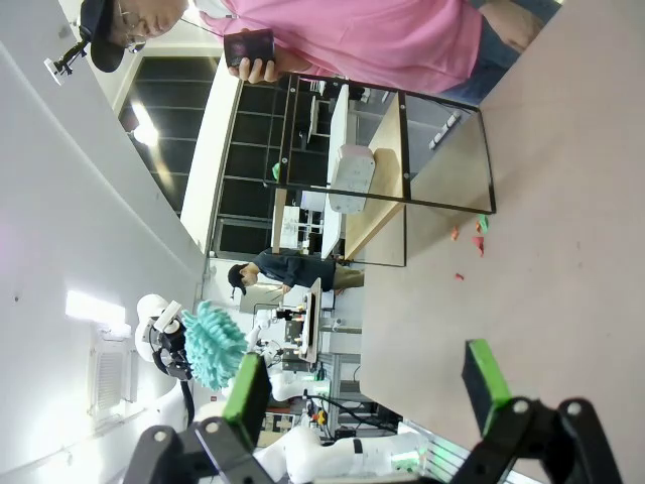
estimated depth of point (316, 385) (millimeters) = 2346
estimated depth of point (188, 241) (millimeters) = 4856
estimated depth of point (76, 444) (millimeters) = 1987
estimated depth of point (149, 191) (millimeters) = 3310
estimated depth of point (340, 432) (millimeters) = 2169
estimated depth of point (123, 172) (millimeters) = 2672
